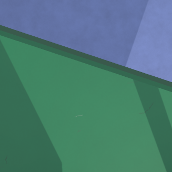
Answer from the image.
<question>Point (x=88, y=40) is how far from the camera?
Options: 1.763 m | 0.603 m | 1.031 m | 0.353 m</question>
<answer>1.031 m</answer>
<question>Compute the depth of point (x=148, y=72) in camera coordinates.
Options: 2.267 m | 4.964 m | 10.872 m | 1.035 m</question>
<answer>1.035 m</answer>
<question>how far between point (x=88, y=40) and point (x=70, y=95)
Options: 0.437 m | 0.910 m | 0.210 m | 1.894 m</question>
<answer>0.910 m</answer>
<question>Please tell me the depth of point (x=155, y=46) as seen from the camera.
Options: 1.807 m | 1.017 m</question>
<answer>1.017 m</answer>
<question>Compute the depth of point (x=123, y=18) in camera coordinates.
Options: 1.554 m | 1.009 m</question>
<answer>1.009 m</answer>
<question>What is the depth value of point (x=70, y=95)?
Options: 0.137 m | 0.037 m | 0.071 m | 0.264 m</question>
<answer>0.137 m</answer>
